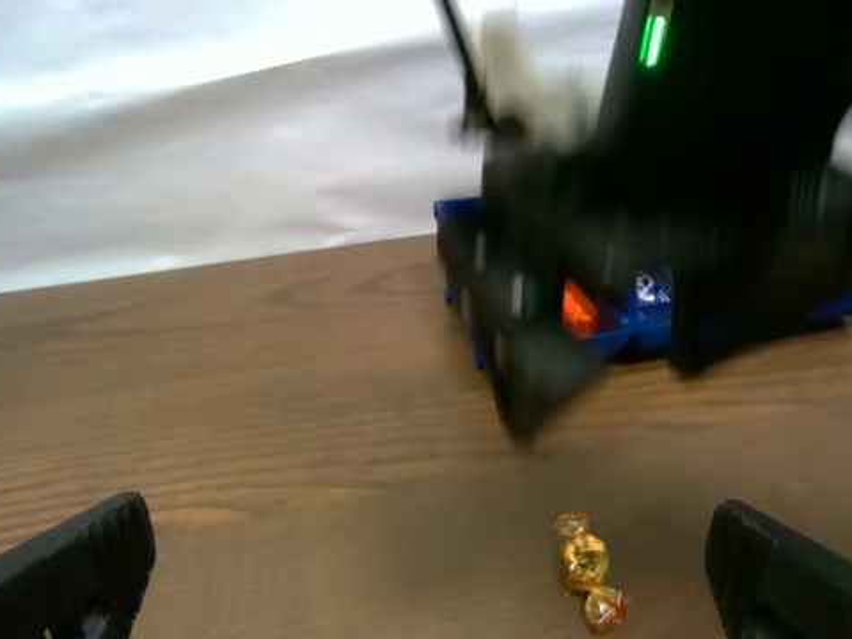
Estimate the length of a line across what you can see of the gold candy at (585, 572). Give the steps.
True size: about 2.1 cm
Edge pixels: (565, 581), (607, 563)
Size in pixels = sqrt((607 - 565)^2 + (581 - 563)^2) = 46 px
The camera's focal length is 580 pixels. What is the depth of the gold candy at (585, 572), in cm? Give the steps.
Depth = focal length * true size / size in pixels = 580 * 2.1 / 46 = 26.5 cm
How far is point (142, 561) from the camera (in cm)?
9.8
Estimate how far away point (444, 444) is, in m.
0.354
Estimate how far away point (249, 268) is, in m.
0.591
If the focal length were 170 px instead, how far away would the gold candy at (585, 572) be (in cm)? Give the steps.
Depth = focal length * true size / size in pixels = 170 * 2.1 / 46 = 7.8 cm
